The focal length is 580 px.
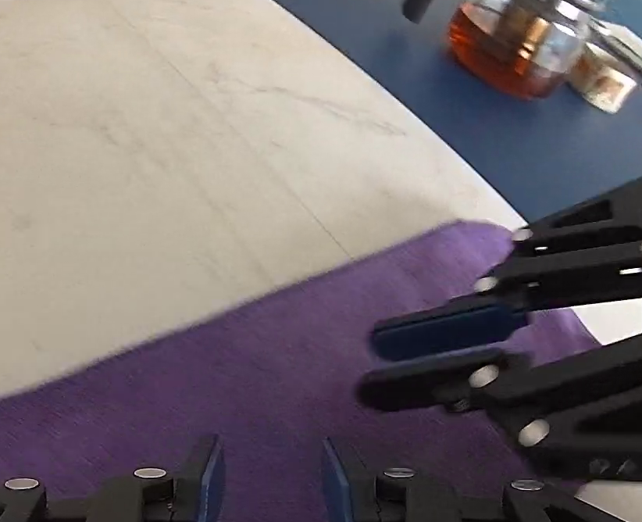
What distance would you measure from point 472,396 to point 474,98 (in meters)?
0.39

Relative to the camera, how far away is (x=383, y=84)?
1.491 feet

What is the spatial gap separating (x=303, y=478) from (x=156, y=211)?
0.476 ft

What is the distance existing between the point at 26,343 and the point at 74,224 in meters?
0.07

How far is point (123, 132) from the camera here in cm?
30.4

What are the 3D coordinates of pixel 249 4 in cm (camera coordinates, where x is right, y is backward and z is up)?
(-5.9, -47.9, 22.8)

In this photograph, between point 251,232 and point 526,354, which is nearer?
point 526,354

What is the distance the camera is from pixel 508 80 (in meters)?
0.53

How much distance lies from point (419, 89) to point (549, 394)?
361 mm

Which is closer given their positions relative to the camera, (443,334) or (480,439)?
(443,334)

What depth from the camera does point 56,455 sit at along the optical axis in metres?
0.17

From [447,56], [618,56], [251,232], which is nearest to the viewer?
[251,232]

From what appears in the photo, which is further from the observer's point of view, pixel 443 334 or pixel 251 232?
pixel 251 232

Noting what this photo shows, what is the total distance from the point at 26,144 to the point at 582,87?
24.55 inches

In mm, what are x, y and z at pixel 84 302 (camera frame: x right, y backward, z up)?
(-96, -223, -16)

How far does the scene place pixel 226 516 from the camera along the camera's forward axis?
0.18 meters

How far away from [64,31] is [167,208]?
18.8 centimetres

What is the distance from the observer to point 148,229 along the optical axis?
10.34 inches

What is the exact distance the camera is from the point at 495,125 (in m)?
0.48

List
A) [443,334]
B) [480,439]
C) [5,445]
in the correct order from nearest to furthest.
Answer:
[5,445]
[443,334]
[480,439]

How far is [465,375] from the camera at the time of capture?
0.607 feet

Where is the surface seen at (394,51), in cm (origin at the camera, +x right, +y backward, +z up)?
(6.9, -51.2, 19.3)

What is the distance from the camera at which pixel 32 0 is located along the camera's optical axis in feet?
1.23
